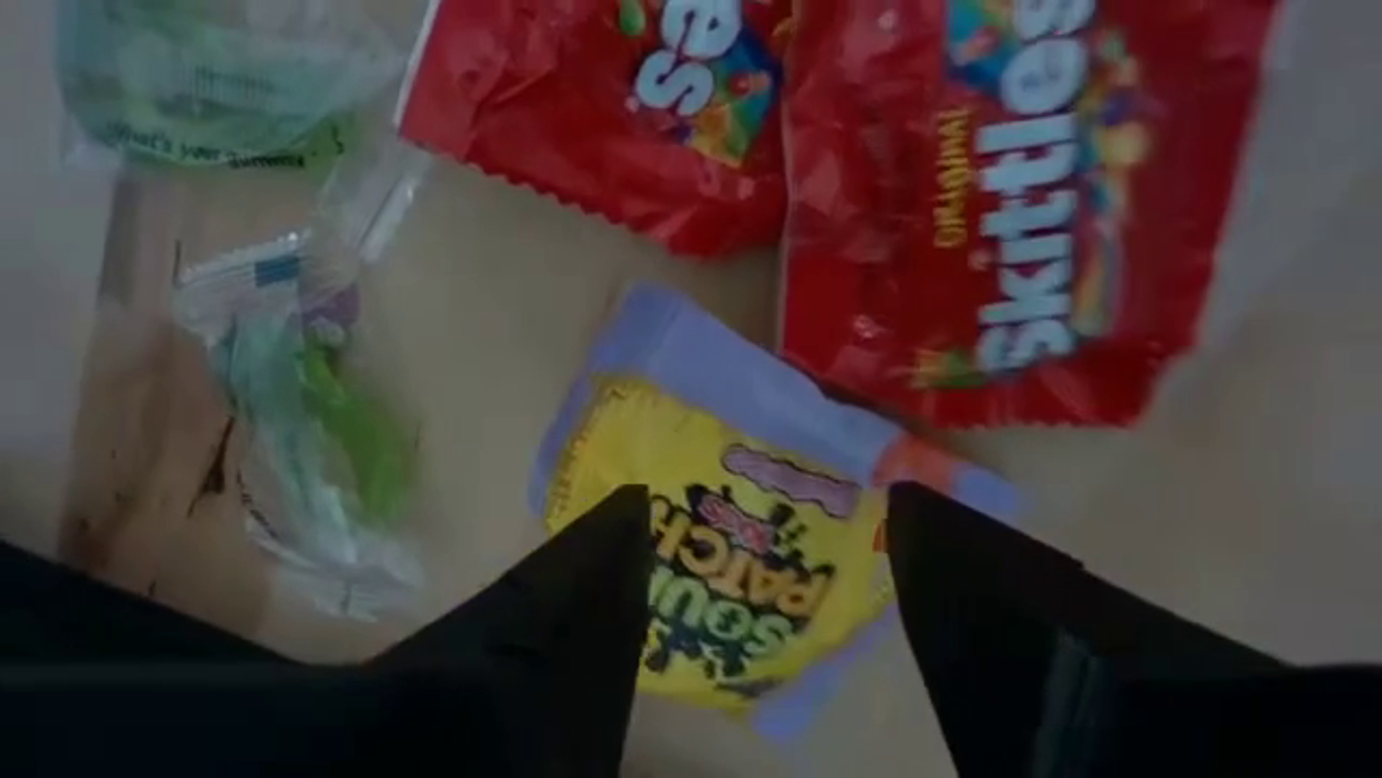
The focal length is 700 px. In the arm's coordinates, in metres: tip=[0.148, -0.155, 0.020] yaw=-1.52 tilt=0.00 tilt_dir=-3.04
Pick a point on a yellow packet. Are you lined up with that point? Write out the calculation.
Yellow packet: pixel (724, 567)
Going straight down, the gripper lands at: (758, 505)
Error right in the image ~ -0.006 m
Error up in the image ~ -0.011 m
Image right, in the arm's axes = (cos(yaw), sin(yaw)) = (cos(-1.52), sin(-1.52)) = (0.051, -0.999)
Image up, in the arm's axes = (-sin(yaw), cos(yaw)) = (0.999, 0.051)
Move = error right * image right + error up * image up = -0.006 * (0.051, -0.999) + (-0.011) * (0.999, 0.051) = (-0.011, 0.005) m
New position = tip + move = (0.148, -0.155) + (-0.011, 0.005) = (0.137, -0.150) m
Length of the move = sqrt((-0.011)**2 + 0.005**2) = 0.012 m
Lined up (within 0.02 m)? 0.012 < 0.02, so yes
